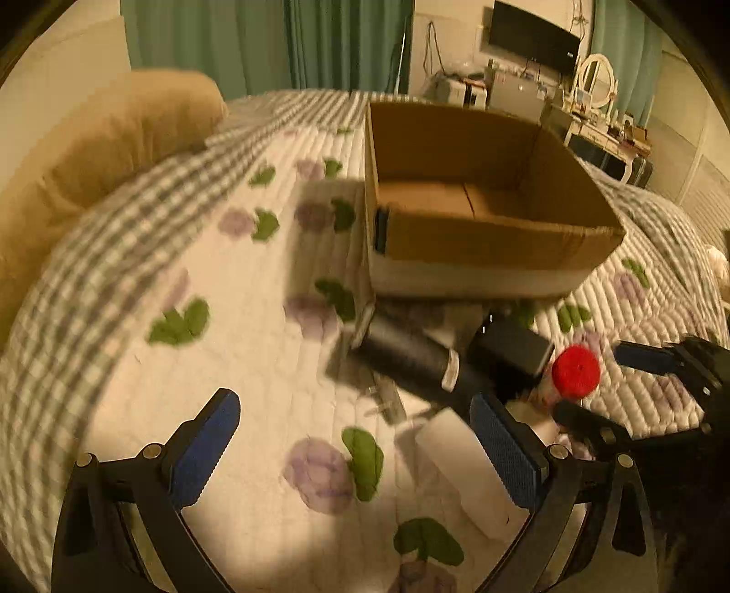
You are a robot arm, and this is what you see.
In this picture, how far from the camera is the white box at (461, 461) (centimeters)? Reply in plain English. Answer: It's about 14 centimetres away.
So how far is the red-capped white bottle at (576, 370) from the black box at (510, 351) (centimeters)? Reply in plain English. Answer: 6 centimetres or so.
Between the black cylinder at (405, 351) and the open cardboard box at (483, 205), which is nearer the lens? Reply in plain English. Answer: The black cylinder is nearer the lens.
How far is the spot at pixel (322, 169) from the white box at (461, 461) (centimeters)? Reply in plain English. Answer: Best guess: 34 centimetres.
